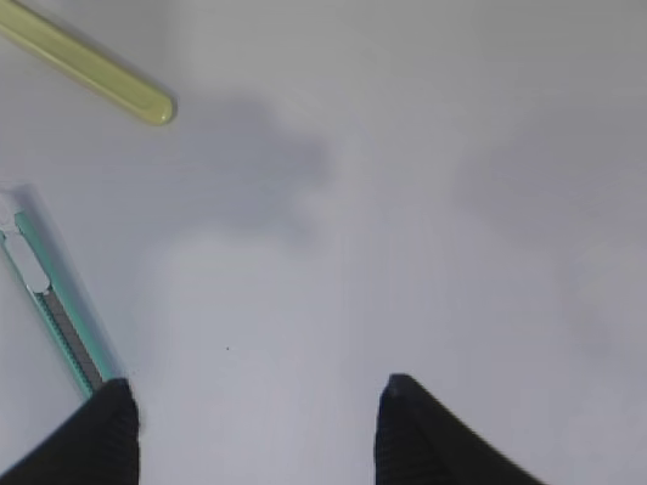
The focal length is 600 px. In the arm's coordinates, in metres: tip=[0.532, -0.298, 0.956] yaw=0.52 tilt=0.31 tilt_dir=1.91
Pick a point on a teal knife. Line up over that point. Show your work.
Teal knife: at (52, 293)
Where the gripper would land: (226, 279)
Gap right in the image: about -0.079 m
Gap up in the image: about -0.005 m
Image right, in the arm's axes = (cos(yaw), sin(yaw)) = (cos(0.52), sin(0.52)) = (0.868, 0.497)
Image up, in the arm's axes = (-sin(yaw), cos(yaw)) = (-0.497, 0.868)
Move = gap right * image right + gap up * image up = -0.079 * (0.868, 0.497) + (-0.005) * (-0.497, 0.868) = (-0.066, -0.044) m
New position = tip + move = (0.532, -0.298) + (-0.066, -0.044) = (0.466, -0.342) m
Length of the move = sqrt((-0.066)^2 + (-0.044)^2) = 0.079 m
Lined up before moving (within 0.02 m)? 0.079 >= 0.02, so no
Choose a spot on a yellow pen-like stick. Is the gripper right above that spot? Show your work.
Yellow pen-like stick: at (69, 62)
Where the gripper would land: (226, 279)
Gap right in the image: about -0.070 m
Gap up in the image: about 0.099 m
Image right, in the arm's axes = (cos(yaw), sin(yaw)) = (cos(0.52), sin(0.52)) = (0.868, 0.497)
Image up, in the arm's axes = (-sin(yaw), cos(yaw)) = (-0.497, 0.868)
Move = gap right * image right + gap up * image up = -0.070 * (0.868, 0.497) + 0.099 * (-0.497, 0.868) = (-0.110, 0.051) m
New position = tip + move = (0.532, -0.298) + (-0.110, 0.051) = (0.422, -0.247) m
Length of the move = sqrt((-0.110)^2 + 0.051^2) = 0.121 m
Lined up (within 0.02 m)? 0.121 >= 0.02, so no
